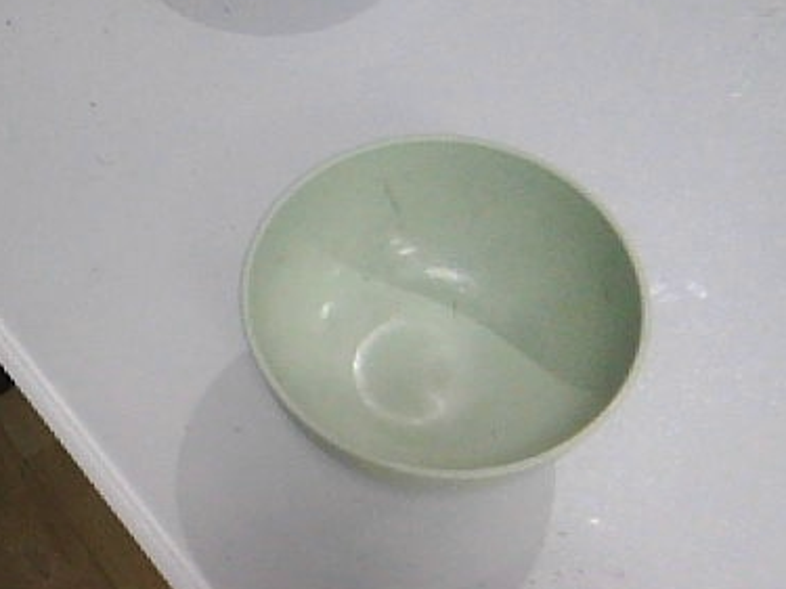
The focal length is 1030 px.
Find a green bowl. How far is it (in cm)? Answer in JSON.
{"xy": [445, 300], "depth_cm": 39.0}
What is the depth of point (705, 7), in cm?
47.8
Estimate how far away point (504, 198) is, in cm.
36.7
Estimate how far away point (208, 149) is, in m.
0.436
